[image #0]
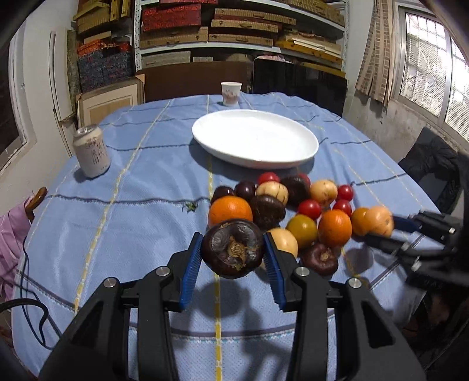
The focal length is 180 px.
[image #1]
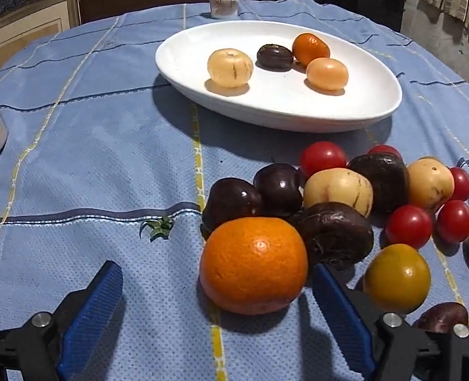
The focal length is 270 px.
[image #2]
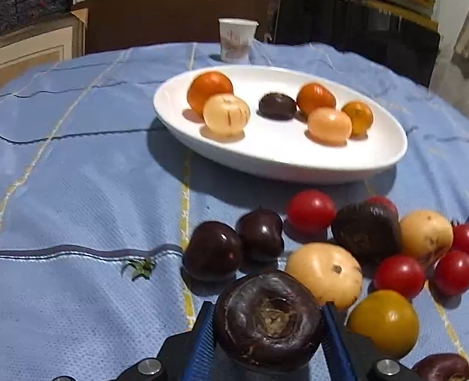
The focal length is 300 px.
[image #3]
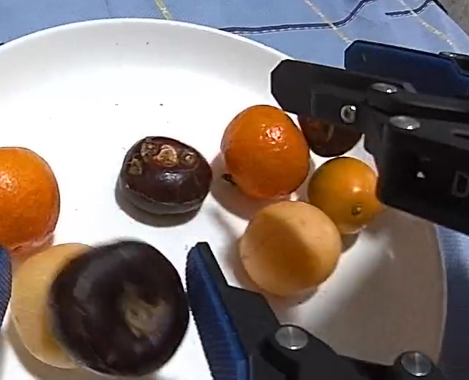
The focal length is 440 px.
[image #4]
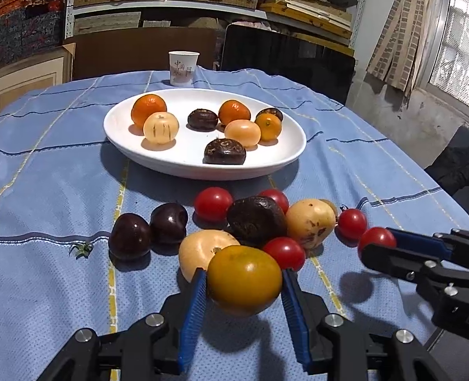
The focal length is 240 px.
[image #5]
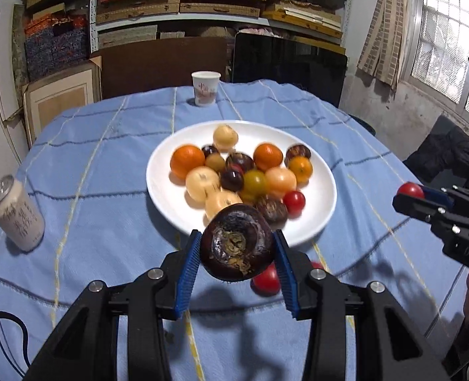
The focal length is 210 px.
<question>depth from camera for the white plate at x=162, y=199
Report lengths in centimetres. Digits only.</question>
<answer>22.2</answer>
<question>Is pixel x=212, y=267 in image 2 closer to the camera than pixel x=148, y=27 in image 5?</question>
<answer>yes</answer>
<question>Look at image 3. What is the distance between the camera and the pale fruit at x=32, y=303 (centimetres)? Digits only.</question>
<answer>11.9</answer>
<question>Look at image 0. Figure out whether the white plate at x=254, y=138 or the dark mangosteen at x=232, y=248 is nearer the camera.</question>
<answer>dark mangosteen</answer>
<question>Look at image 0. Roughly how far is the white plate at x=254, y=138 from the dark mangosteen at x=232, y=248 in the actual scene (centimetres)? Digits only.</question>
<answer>31.5</answer>
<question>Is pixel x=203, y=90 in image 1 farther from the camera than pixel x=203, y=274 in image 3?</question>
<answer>yes</answer>
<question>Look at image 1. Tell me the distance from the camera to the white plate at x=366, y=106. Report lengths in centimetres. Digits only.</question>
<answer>23.9</answer>
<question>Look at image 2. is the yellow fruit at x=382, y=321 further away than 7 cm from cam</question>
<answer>yes</answer>
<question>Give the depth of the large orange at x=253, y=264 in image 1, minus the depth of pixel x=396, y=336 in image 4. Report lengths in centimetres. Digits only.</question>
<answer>3.9</answer>
